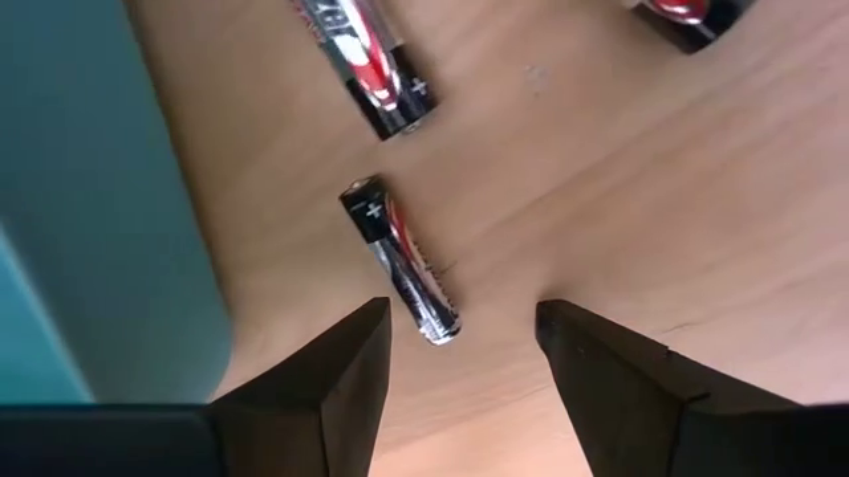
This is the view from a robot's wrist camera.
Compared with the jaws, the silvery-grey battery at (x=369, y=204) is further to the left in the image.
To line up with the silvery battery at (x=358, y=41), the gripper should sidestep left.
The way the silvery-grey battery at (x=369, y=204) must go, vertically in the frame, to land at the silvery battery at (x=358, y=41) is up.
